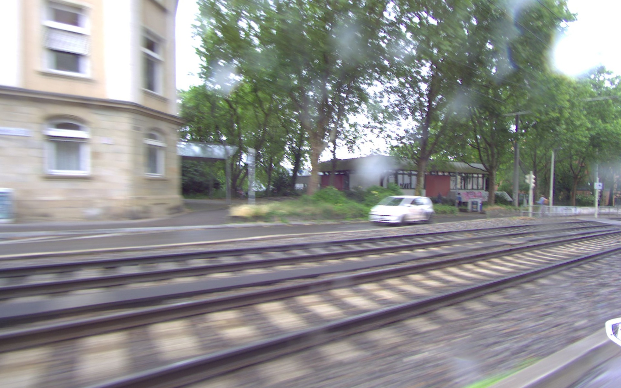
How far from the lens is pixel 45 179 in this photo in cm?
1219

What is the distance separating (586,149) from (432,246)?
4152 cm

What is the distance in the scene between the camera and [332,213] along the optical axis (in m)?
17.8

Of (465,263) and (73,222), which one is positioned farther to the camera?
(73,222)

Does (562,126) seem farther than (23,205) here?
Yes

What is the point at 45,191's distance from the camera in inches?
481

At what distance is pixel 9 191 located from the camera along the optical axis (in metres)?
11.6

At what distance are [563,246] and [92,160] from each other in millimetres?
17776

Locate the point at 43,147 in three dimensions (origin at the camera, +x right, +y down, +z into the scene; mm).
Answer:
(-10321, -1784, 12184)

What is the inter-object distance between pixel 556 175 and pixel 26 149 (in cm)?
5884

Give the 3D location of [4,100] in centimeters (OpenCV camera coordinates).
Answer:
(-1110, -333, 1146)

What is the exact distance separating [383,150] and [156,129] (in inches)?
898

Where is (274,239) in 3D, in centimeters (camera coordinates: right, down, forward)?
(-116, 125, 959)

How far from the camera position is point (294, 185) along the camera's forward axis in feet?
125

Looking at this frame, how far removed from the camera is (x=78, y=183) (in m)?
12.7

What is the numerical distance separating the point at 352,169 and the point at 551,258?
3189 cm

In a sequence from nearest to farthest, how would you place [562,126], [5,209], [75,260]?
[75,260]
[5,209]
[562,126]

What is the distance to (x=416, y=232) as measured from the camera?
12.9 meters

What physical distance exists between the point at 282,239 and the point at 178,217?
752 centimetres

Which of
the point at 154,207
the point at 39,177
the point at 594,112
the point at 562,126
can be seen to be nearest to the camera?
the point at 39,177

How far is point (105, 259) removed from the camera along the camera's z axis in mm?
6844

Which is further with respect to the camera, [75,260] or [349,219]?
[349,219]

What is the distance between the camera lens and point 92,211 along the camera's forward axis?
12.9 meters
